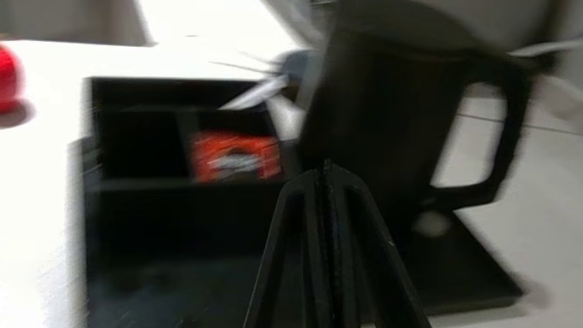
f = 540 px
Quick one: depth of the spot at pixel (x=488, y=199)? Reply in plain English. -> It's 17.4 inches away.
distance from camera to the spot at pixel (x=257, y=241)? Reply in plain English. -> I'd say 17.1 inches.
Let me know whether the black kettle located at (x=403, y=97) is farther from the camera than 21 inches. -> no
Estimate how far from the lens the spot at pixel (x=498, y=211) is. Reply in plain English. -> Roughly 22.1 inches from the viewpoint.
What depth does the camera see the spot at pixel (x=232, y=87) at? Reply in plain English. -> About 19.4 inches from the camera.
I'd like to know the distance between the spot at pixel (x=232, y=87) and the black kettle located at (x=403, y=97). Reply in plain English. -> approx 6.5 inches
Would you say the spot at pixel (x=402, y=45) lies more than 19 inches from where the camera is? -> no
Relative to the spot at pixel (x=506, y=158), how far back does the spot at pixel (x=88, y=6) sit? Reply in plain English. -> The gap is 50.8 inches.
